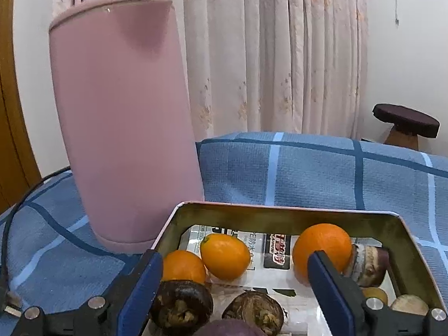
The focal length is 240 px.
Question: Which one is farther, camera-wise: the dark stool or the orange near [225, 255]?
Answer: The dark stool

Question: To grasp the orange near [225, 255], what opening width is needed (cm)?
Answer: Roughly 4.0 cm

